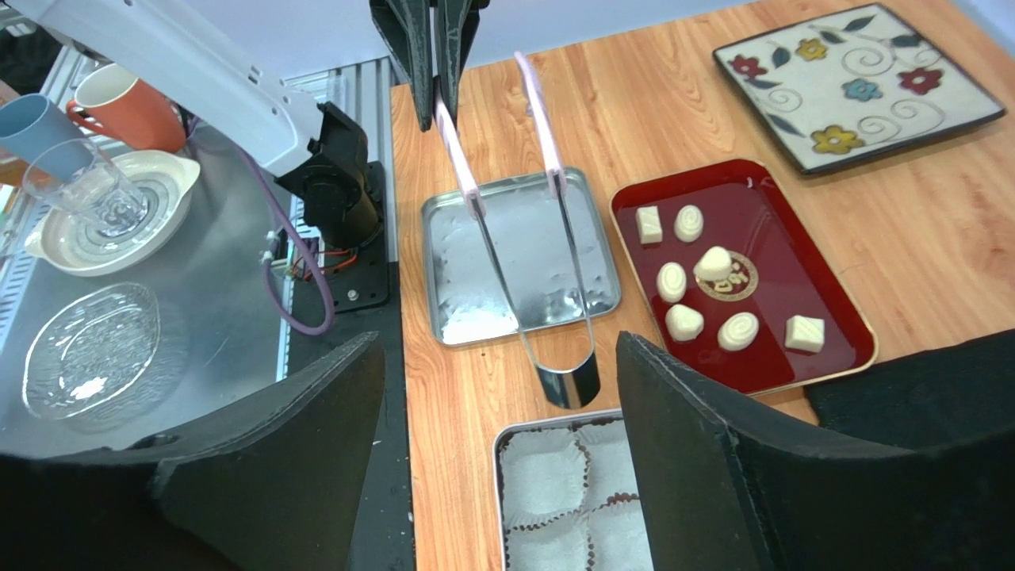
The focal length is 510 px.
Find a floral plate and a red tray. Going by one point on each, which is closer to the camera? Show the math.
Floral plate: pixel (858, 92), depth ≈ 55.4 cm
Red tray: pixel (790, 286), depth ≈ 46.5 cm
Compare the depths: 46.5 < 55.4
Closer: red tray
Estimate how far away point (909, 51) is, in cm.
56.6
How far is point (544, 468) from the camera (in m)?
0.403
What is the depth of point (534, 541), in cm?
36.9
